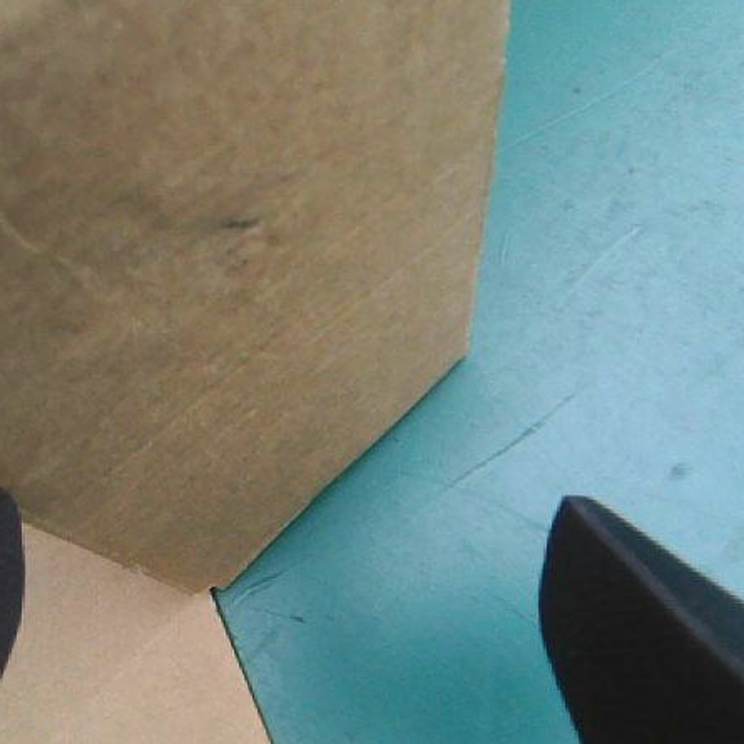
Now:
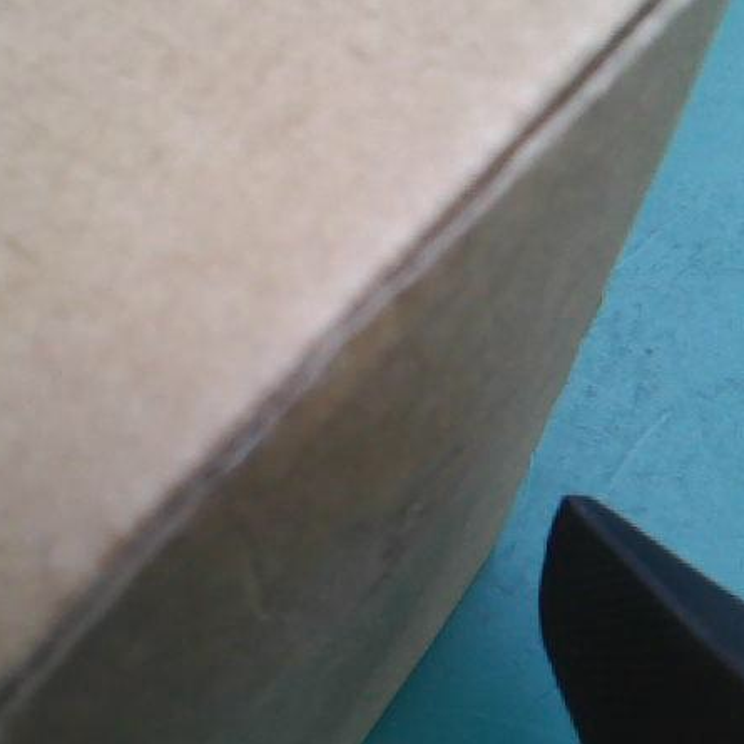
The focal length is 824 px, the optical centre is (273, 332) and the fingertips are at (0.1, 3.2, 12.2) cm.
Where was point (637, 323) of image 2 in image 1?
[624, 144]
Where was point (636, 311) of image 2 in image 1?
[624, 133]
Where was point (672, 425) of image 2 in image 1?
[641, 239]
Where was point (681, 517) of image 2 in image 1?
[634, 321]
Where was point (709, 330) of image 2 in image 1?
[692, 155]
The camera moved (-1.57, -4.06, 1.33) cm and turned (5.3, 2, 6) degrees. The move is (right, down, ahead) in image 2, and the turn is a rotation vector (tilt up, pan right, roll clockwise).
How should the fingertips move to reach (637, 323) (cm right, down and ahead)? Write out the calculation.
In image 1: (624, 144)
Lens distortion: small
With the camera's turn undone = (624, 144) rotated by (-5.3, -2, -6) degrees = (568, 192)
Disparity in y = 192 - 323 = -131 px
Pixels from centre = 192 - 332 = -140 px
Depth = (focal length * move down - pixels from centre * move ahead) / disparity = (824 * (-4.06) - (-140) * 1.33) / (-131) = (-3345.44 - (-186.2)) / (-131) = -3159.24 / (-131) = 24.1 cm
Right of the camera: about 10.5 cm
Down from the camera: about -0.3 cm
Offset = (right, down, depth) - fingertips = (10.5, -0.3, 24.1) - (0.1, 3.2, 12.2) = (10.4, -3.5, 11.9) cm
Would closing now pinch that exact spot? no
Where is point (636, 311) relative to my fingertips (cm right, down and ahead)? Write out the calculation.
In image 1: (624, 133)
Lens distortion: small
With the camera's turn undone = (624, 133) rotated by (-5.3, -2, -6) degrees = (566, 181)
Disparity in y = 181 - 311 = -130 px
Pixels from centre = 181 - 332 = -151 px
Depth = (focal length * move down - pixels from centre * move ahead) / disparity = (824 * (-4.06) - (-151) * 1.33) / (-130) = (-3345.44 - (-200.83)) / (-130) = -3144.61 / (-130) = 24.2 cm
Right of the camera: about 10.5 cm
Down from the camera: about -0.6 cm
Offset = (right, down, depth) - fingertips = (10.5, -0.6, 24.2) - (0.1, 3.2, 12.2) = (10.4, -3.8, 12.0) cm
Would closing now pinch that exact spot? no
